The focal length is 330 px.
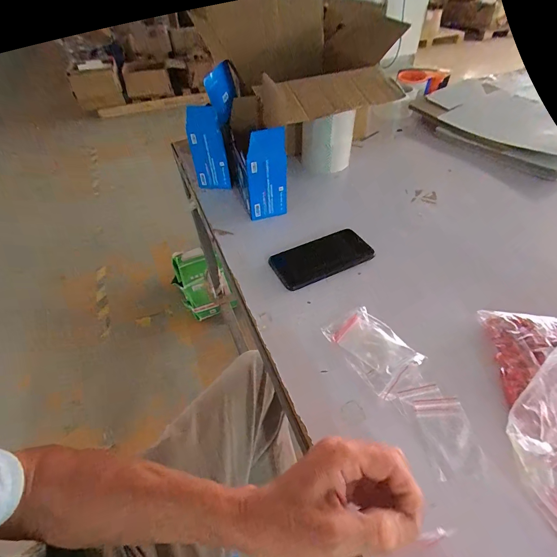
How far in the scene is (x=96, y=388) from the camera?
1197mm

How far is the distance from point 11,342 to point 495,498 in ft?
5.785

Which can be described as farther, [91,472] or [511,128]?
[511,128]

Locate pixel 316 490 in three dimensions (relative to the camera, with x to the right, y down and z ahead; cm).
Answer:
(2.7, 14.9, 22.9)

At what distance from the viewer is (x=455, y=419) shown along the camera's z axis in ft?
1.139

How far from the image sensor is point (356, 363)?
39.3 centimetres

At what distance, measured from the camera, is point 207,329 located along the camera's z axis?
1.317m

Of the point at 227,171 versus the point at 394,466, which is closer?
the point at 394,466

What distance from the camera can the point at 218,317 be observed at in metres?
1.338

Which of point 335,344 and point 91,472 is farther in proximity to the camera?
point 335,344

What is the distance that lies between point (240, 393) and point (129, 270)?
1267 mm

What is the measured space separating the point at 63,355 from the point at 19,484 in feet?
3.951

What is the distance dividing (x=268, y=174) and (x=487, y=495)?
0.505 m

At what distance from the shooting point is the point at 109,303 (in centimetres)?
159.6

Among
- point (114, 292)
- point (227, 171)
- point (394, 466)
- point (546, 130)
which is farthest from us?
point (114, 292)

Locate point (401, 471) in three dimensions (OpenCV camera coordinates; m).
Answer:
(0.088, 0.137, 0.232)

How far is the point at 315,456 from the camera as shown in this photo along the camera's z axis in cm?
24.3

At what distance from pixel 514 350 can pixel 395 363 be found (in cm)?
13.6

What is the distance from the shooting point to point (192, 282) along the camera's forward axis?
1.369 meters

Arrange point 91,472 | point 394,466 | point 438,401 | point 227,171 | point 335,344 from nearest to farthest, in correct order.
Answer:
point 394,466, point 91,472, point 438,401, point 335,344, point 227,171

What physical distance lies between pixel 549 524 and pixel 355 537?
210 millimetres

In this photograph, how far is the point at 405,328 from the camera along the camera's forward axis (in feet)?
2.602

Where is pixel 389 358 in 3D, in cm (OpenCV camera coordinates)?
(13.8, 9.9, 40.4)
